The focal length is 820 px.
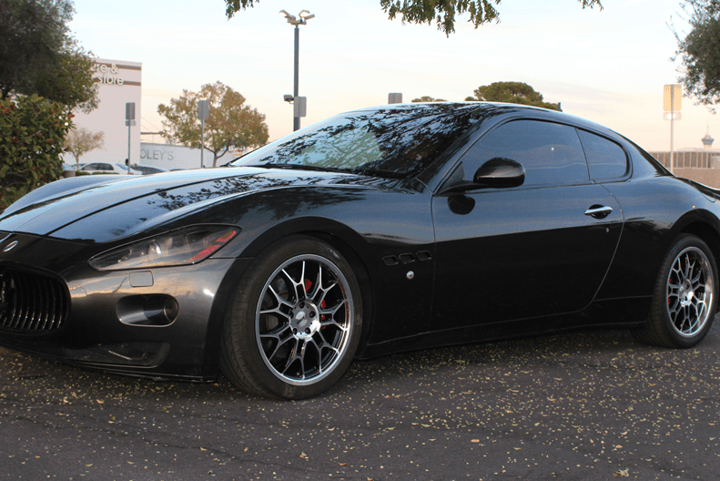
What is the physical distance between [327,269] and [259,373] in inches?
21.1

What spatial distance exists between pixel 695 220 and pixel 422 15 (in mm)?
5273

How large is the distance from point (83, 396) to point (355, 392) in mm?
1176

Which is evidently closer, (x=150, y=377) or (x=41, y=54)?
(x=150, y=377)

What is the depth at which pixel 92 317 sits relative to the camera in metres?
3.17

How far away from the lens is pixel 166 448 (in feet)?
9.49

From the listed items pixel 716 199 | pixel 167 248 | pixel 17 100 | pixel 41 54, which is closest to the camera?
pixel 167 248

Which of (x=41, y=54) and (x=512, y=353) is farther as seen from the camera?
(x=41, y=54)

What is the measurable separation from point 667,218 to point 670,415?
1.72 m

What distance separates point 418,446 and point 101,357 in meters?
1.27

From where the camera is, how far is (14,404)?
3.31 m

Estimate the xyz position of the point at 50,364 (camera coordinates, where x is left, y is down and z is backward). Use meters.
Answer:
(1.48, 0.59, -3.93)

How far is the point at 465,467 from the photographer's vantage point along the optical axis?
9.34ft

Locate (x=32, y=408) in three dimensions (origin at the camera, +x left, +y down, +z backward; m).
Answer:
(1.30, 0.67, -3.27)

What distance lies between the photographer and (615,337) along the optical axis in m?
5.45

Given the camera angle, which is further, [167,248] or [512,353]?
[512,353]

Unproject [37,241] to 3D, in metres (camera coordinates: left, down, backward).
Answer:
(1.35, 0.01, -3.44)

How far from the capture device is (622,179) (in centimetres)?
493

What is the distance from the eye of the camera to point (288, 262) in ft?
11.2

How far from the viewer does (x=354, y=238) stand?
3.61m

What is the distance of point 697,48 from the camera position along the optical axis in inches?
681

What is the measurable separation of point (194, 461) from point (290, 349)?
0.84 meters

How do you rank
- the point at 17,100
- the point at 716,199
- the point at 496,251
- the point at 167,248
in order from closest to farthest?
1. the point at 167,248
2. the point at 496,251
3. the point at 716,199
4. the point at 17,100
